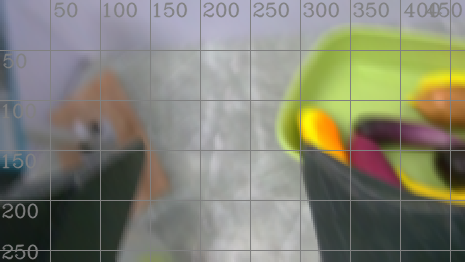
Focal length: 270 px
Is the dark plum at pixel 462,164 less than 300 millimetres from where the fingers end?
No
